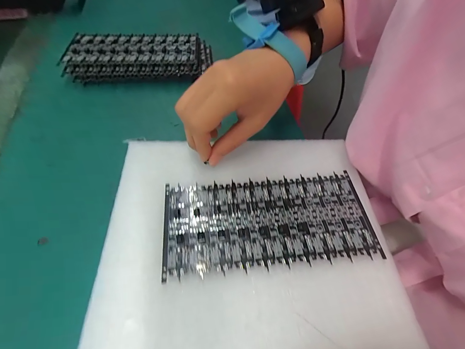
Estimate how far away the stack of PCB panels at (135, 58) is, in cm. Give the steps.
Edge pixels: (60, 58), (213, 59)
Real span ≈ 19.7 cm
Apparent span = sqrt((213 - 60)^2 + (59 - 58)^2) = 153 px
Focal length ≈ 270 px
Distance = focal length * real span / apparent span = 270 * 19.7 / 153 = 34.8 cm
